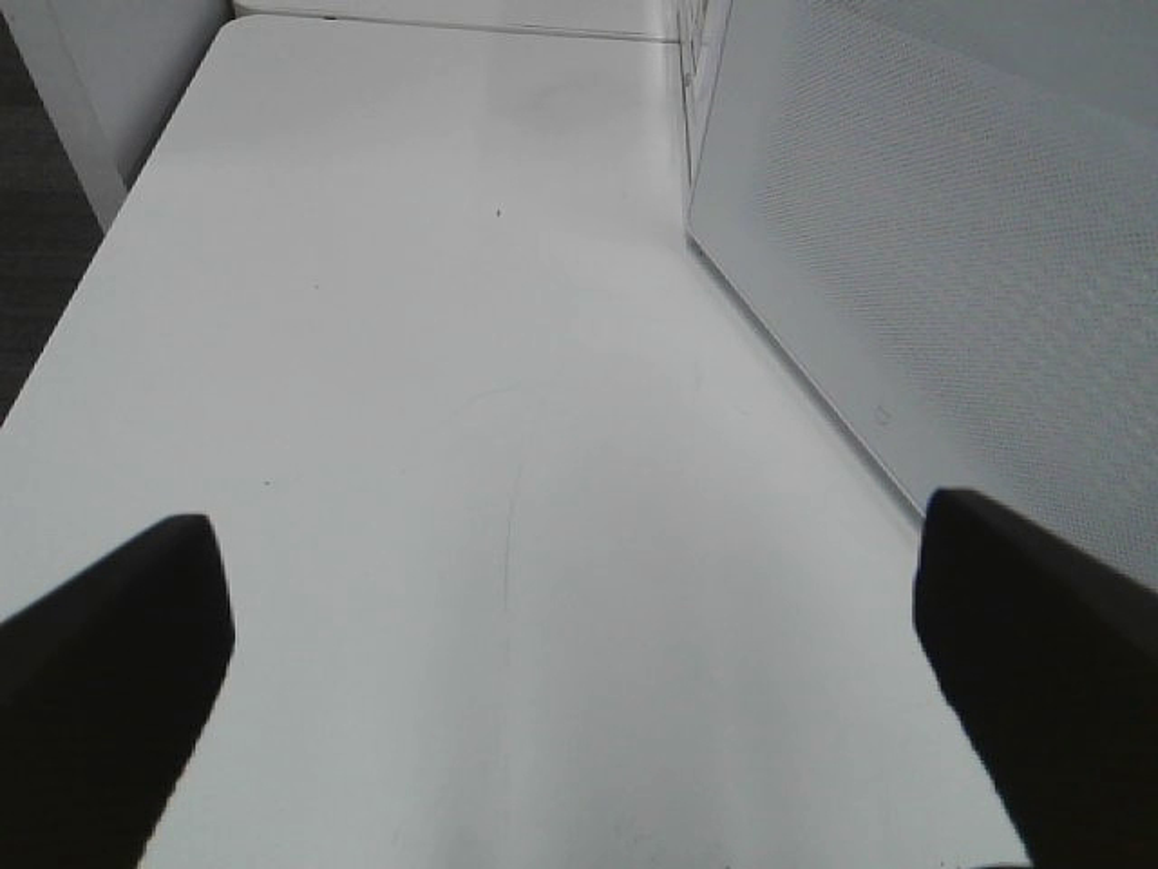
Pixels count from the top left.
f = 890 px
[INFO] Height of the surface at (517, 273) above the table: 0.000 m.
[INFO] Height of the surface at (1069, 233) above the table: 0.166 m.
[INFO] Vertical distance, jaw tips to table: 0.240 m.
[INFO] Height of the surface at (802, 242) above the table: 0.075 m.
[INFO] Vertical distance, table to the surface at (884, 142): 0.147 m.
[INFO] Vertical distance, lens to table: 0.352 m.
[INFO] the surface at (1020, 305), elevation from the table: 0.132 m.
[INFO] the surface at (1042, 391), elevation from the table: 0.110 m.
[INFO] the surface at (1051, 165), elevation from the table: 0.182 m.
